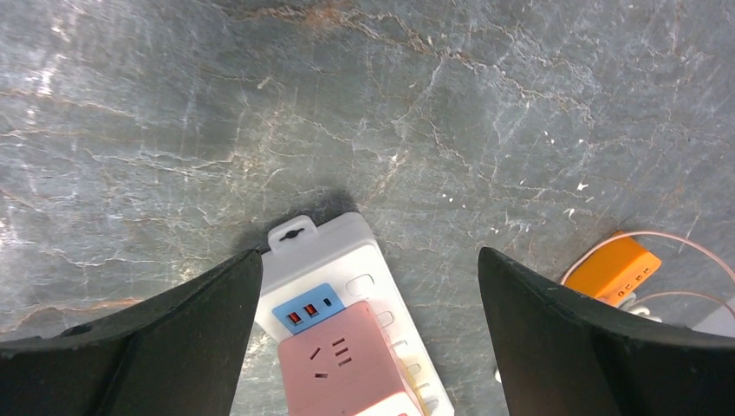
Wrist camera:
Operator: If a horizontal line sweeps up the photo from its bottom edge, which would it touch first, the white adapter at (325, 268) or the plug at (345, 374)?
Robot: the plug
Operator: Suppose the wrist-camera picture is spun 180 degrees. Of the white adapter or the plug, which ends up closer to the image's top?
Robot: the plug
